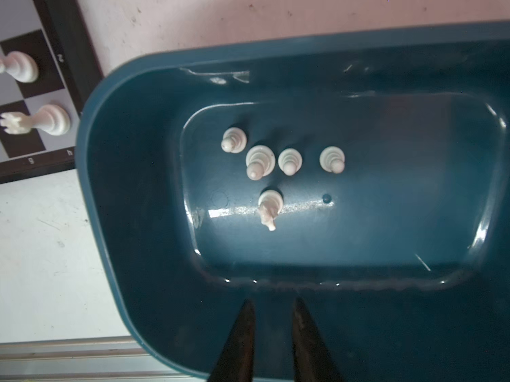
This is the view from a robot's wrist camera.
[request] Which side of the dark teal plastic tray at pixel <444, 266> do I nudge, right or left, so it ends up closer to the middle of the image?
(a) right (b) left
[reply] a
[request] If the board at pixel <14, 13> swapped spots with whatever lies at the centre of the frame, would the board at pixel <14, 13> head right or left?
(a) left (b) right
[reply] b
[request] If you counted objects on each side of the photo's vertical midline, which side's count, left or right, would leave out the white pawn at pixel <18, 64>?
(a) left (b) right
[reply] b
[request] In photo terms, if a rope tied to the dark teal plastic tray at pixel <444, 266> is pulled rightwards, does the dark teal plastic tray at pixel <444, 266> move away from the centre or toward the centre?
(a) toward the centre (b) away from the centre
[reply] b
